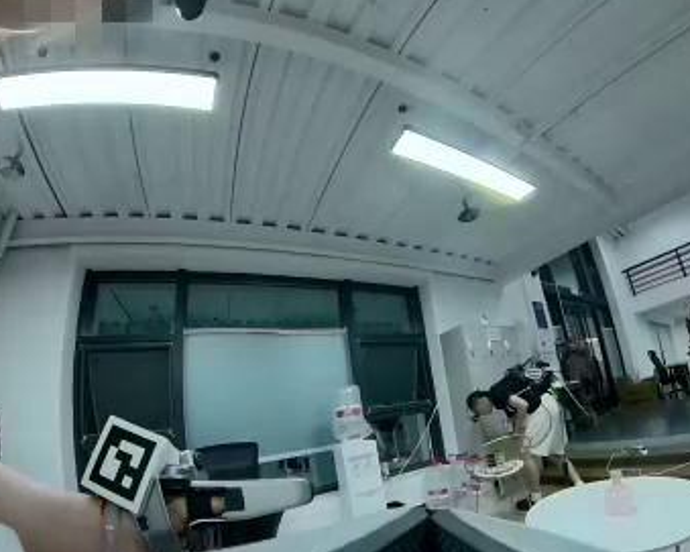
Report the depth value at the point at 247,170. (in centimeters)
248.6 cm

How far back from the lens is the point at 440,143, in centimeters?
185.8 cm

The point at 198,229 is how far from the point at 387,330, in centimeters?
224.5 cm

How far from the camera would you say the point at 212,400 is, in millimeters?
2677 mm

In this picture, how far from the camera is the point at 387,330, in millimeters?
3609 mm

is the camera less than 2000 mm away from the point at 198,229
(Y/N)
N

